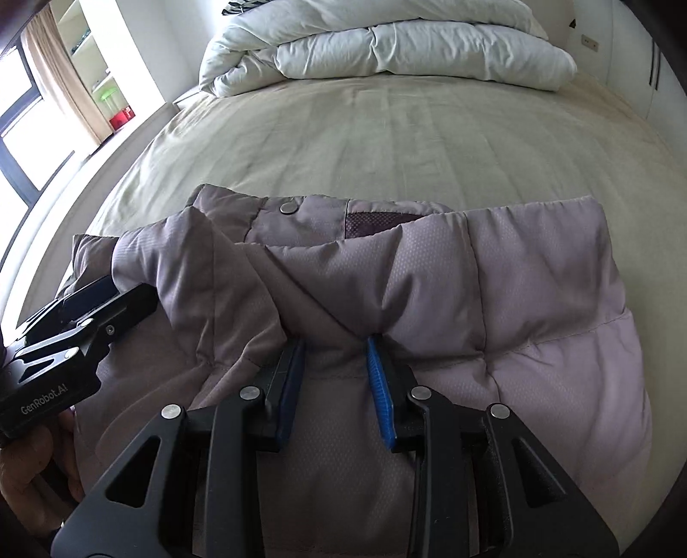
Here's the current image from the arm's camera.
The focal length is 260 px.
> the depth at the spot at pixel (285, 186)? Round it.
28 centimetres.
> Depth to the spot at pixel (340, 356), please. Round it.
12 centimetres.
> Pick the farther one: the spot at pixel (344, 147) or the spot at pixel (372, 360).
The spot at pixel (344, 147).
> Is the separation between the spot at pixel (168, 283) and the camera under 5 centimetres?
No.
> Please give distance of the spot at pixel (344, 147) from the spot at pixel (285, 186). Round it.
9 centimetres.
